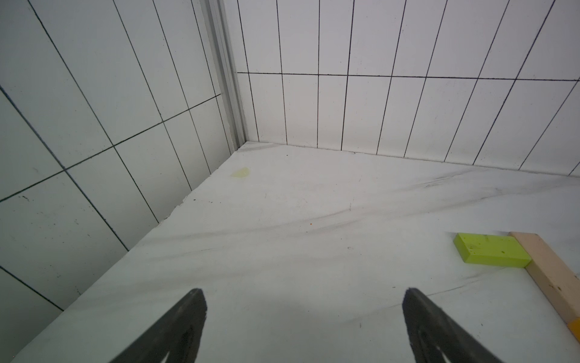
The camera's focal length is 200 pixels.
**Question:** How far is the wooden block at 482,248 beyond where the jaws currently end, along the gripper axis? No need to be exact.
**Answer:** 0.10 metres

**Question:** is the wooden block at 482,248 more right than the gripper fingers
**Answer:** yep

